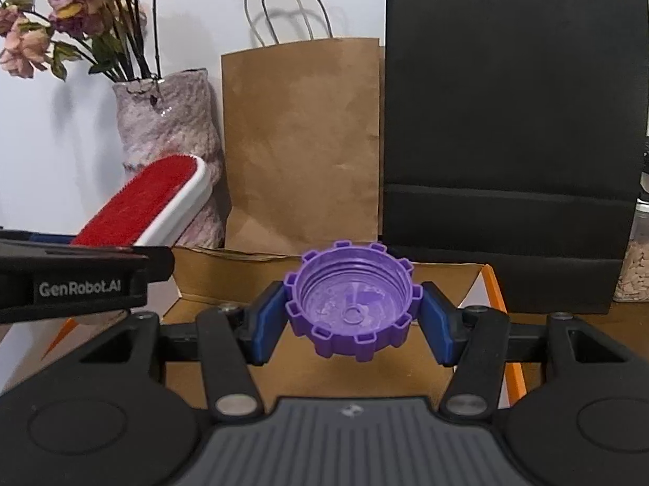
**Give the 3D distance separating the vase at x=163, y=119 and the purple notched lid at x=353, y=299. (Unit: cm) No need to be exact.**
It's about 35 cm.

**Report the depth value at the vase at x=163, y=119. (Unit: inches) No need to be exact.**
Looks like 16 in.

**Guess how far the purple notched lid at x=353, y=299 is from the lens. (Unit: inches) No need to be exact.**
About 6 in from the camera.

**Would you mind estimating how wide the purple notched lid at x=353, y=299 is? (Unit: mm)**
Approximately 45 mm.

